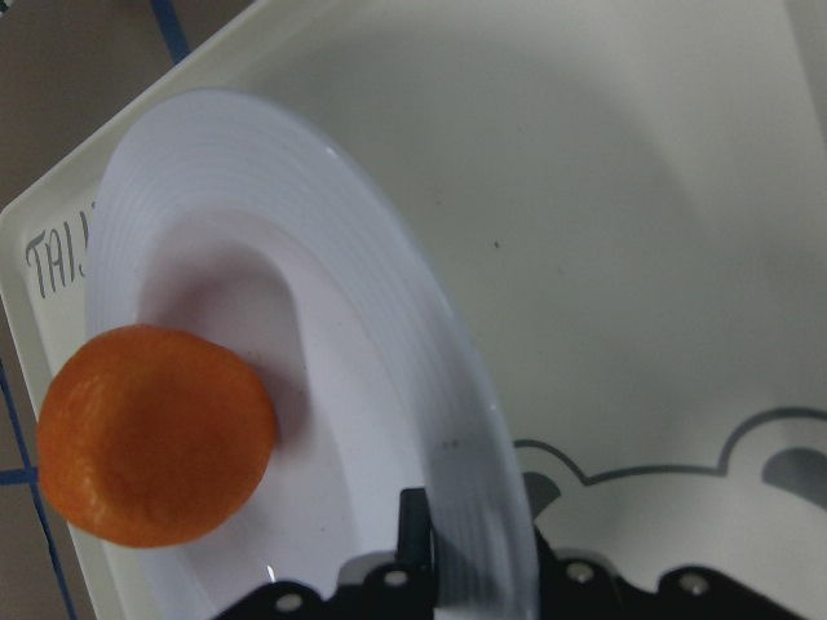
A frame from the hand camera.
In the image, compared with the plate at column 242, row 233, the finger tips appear lower.
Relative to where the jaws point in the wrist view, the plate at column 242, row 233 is 7.9 cm up.
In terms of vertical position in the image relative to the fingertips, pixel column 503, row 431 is further up.
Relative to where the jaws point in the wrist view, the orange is 2.5 cm up.
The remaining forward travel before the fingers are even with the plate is 1.5 cm.
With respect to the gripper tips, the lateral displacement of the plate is 6.1 cm to the left.
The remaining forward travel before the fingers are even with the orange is 1.3 cm.
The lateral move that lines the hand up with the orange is 8.6 cm to the left.
